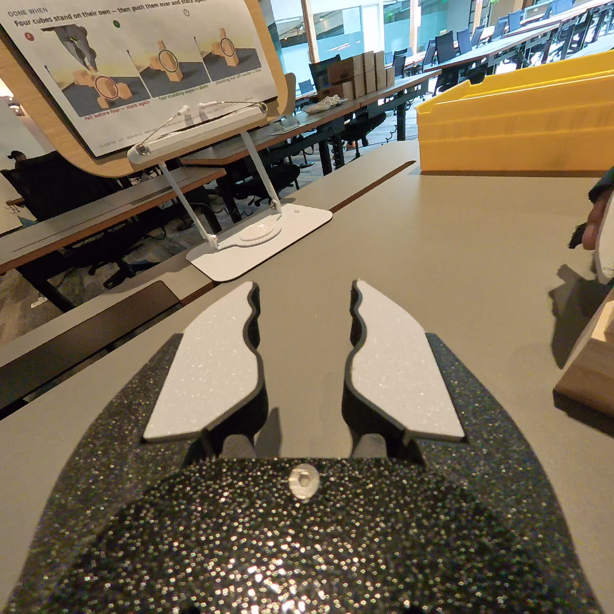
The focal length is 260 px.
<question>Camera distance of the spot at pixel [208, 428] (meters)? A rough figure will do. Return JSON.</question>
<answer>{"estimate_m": 0.06}</answer>
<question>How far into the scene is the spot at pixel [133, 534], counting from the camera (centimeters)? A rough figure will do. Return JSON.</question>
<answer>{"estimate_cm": 4}</answer>
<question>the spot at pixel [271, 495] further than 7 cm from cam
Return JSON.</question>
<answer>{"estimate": false}</answer>
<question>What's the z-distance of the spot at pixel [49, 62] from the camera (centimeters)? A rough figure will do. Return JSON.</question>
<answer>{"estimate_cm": 27}</answer>
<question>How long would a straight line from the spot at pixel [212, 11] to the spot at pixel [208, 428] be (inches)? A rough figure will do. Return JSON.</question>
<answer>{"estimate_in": 20}</answer>
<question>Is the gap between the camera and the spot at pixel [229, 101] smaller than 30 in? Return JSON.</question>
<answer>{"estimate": true}</answer>
